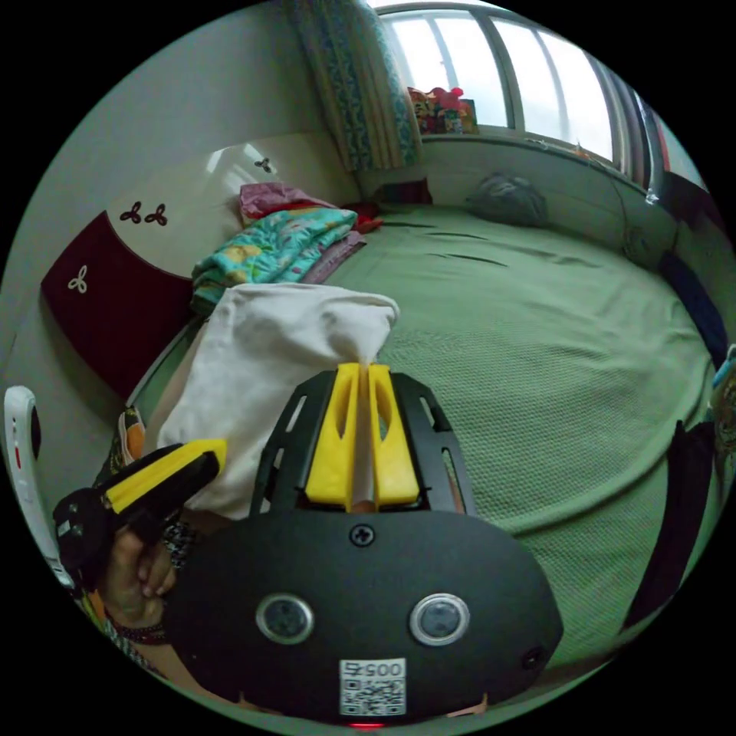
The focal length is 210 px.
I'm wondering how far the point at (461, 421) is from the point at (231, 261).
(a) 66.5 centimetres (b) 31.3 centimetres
a

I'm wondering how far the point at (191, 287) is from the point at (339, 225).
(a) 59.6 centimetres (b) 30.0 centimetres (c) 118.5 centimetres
a

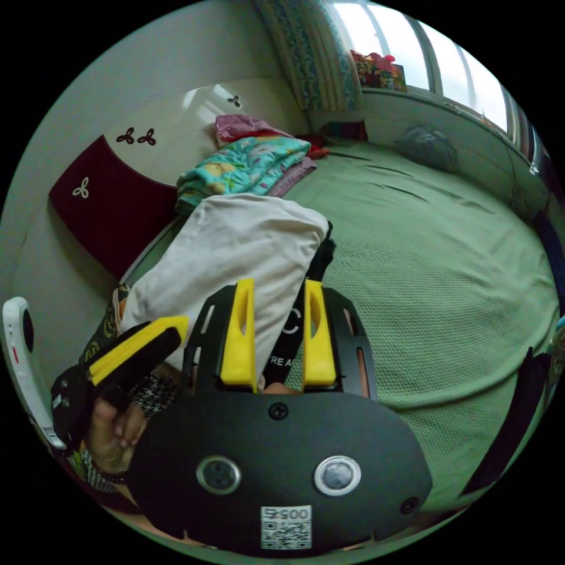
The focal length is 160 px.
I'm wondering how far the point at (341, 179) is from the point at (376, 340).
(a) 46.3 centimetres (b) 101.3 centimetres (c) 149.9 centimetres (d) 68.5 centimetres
d

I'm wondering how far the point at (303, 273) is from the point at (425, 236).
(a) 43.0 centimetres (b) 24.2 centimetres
a

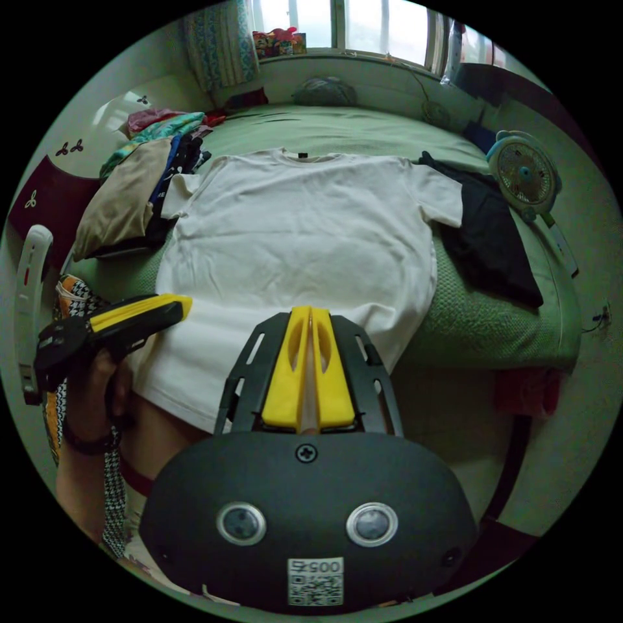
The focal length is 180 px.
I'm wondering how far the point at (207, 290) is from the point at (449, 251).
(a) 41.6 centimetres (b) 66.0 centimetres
a

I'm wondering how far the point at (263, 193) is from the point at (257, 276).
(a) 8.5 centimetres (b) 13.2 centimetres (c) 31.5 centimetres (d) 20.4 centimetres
d

